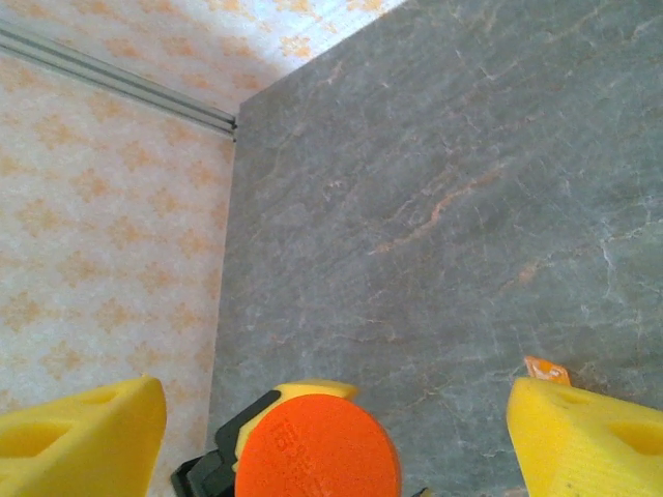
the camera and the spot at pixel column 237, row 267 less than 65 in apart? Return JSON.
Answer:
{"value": true}
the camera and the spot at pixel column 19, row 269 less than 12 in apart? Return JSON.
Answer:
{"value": false}
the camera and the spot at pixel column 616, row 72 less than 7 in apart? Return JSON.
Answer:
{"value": false}
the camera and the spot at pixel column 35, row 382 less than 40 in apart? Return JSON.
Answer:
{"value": true}
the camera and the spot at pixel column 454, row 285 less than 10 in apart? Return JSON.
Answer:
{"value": false}
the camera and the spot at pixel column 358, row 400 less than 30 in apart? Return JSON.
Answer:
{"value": true}
